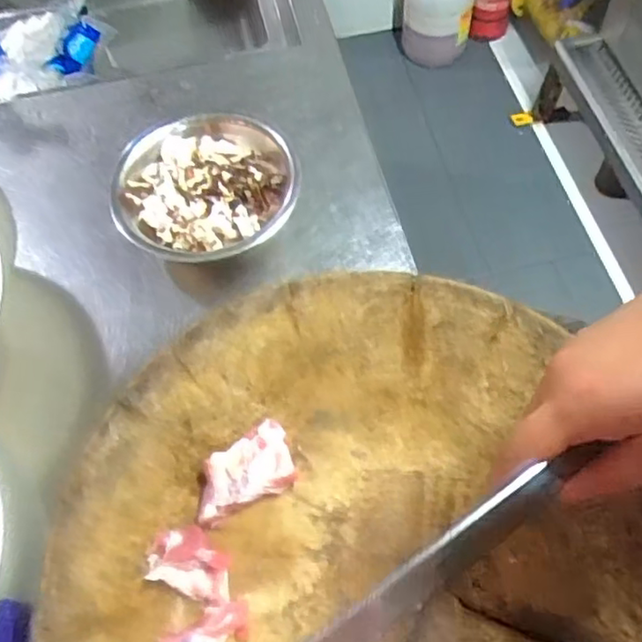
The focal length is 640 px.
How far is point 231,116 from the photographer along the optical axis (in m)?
0.624

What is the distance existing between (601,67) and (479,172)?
0.385 m

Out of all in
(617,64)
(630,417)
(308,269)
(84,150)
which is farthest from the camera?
(617,64)

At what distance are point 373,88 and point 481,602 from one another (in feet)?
5.398

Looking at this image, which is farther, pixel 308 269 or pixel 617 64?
pixel 617 64

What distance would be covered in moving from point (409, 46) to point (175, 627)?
179.1cm

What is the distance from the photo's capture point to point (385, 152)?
1.757 metres

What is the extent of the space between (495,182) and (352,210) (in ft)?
3.942

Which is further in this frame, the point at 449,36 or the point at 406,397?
the point at 449,36

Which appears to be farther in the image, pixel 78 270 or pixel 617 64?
pixel 617 64

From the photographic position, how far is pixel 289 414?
1.475ft

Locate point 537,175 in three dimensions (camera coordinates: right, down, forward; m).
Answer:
(0.568, -0.383, 1.682)

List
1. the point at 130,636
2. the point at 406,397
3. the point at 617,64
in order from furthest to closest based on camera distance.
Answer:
the point at 617,64 > the point at 406,397 > the point at 130,636

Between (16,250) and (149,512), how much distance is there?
1.082 feet

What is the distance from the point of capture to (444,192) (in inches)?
67.90

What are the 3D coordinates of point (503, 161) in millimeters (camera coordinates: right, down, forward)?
(488, -425, 1712)

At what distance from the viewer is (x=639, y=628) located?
0.369 m

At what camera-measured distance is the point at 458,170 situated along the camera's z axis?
1736 millimetres

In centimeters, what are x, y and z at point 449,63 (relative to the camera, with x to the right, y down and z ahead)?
(36.8, -73.7, 183.9)

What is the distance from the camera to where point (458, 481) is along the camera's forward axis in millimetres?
420

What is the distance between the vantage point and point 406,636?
381mm

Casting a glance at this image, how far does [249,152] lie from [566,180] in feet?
4.041

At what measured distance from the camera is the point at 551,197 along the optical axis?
1.649 m
